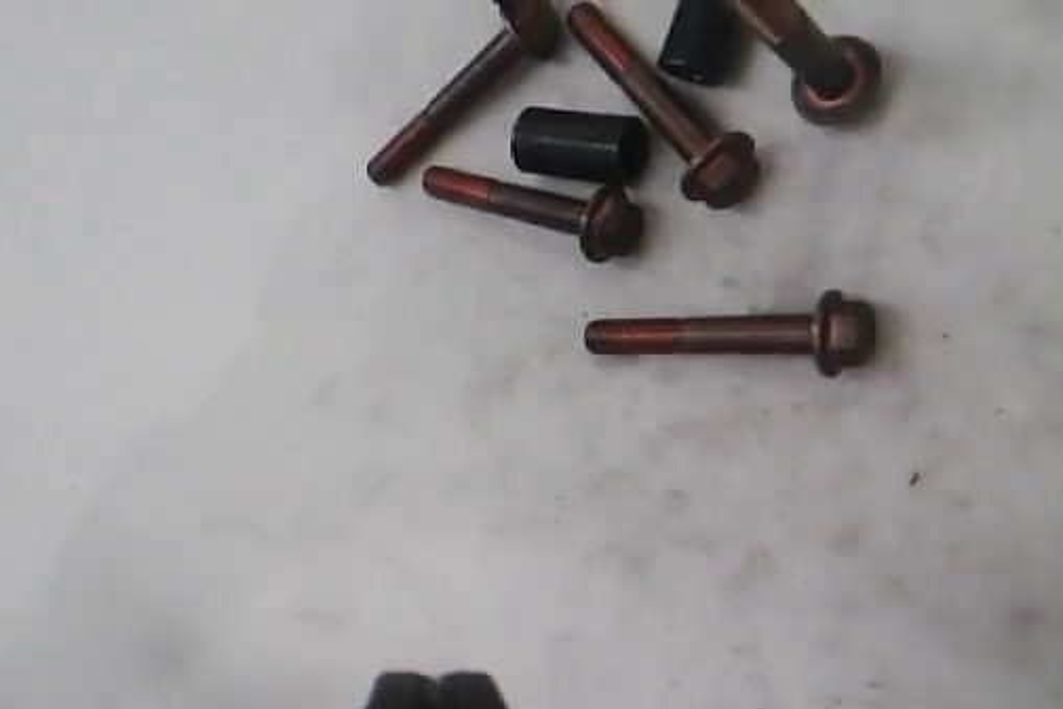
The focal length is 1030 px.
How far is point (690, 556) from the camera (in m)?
0.271
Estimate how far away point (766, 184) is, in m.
0.260
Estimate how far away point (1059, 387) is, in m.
0.224
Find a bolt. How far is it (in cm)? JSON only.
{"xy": [728, 334], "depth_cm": 25.6}
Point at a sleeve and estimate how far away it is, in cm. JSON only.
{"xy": [581, 146], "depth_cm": 27.3}
